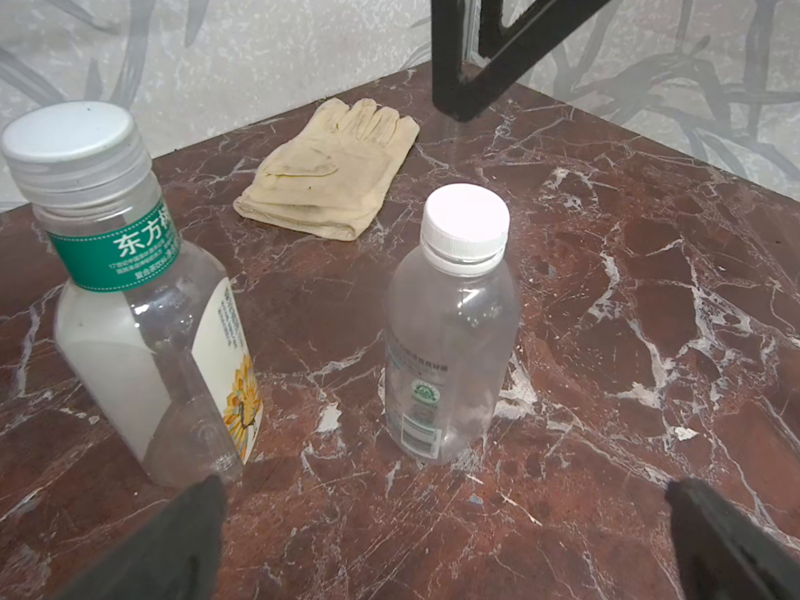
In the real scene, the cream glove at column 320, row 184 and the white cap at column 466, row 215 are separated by 32.2 centimetres, point to point.
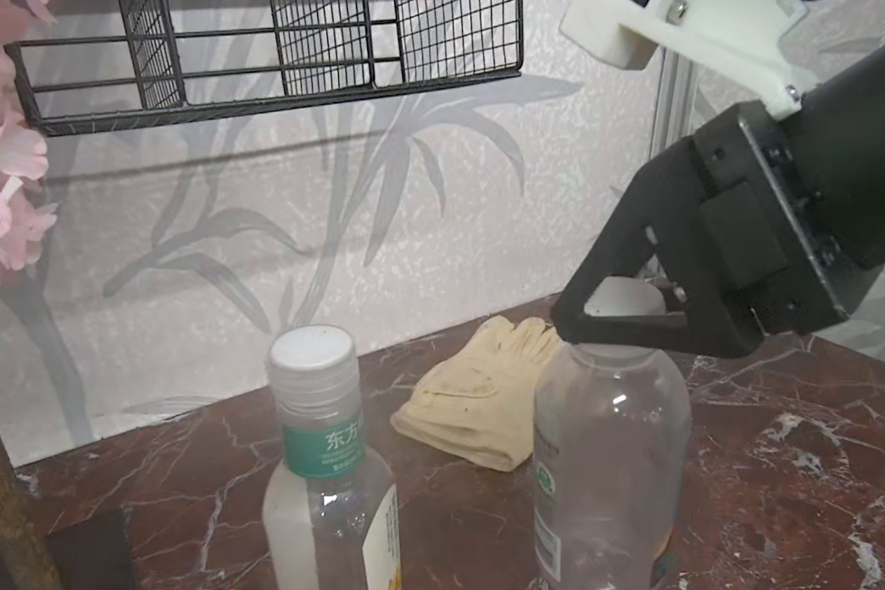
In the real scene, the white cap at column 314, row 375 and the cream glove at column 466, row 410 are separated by 33.1 centimetres, point to point.
